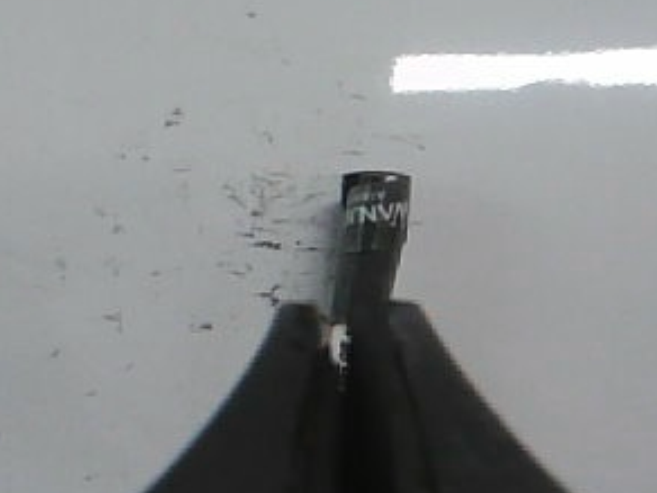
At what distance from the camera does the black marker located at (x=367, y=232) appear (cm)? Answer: around 35.5cm
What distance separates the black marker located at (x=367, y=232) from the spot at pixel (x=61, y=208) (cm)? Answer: around 9.8cm
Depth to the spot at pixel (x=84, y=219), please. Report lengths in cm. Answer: around 35.7cm
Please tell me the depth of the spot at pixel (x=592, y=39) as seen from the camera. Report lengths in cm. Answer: around 35.3cm
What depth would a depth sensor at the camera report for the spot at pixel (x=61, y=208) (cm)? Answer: around 35.7cm
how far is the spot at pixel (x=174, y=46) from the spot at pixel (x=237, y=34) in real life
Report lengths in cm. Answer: around 2.1cm
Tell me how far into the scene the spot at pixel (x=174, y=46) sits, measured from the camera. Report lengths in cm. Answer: around 35.1cm
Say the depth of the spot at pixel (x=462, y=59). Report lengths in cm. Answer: around 35.3cm
